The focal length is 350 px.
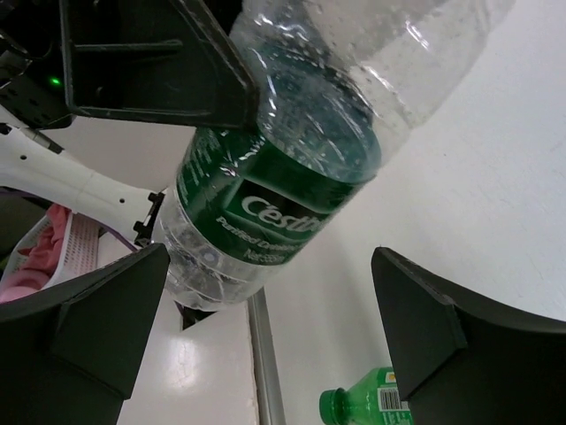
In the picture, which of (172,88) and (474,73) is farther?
(474,73)

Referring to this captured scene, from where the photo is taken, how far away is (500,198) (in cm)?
36.5

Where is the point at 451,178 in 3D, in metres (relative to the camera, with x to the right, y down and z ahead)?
(0.201, -0.047, 0.413)

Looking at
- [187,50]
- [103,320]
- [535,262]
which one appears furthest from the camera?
[535,262]

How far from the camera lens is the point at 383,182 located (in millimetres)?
470

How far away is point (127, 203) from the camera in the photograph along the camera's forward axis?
0.47 meters

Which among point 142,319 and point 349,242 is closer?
point 142,319

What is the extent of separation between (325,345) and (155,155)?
23.91 inches

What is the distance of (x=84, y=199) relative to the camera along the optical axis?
0.45 metres

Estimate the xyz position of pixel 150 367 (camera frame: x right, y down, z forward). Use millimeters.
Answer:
(-206, 233, 534)

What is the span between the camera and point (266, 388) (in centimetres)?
40.7

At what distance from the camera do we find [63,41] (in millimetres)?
137

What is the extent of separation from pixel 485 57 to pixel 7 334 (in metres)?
0.59

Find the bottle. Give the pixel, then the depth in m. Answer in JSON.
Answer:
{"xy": [292, 169], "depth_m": 0.113}

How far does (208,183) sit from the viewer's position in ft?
0.42

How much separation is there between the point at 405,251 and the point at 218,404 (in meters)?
0.29

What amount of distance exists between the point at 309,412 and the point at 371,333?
0.10m

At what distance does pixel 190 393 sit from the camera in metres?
0.46
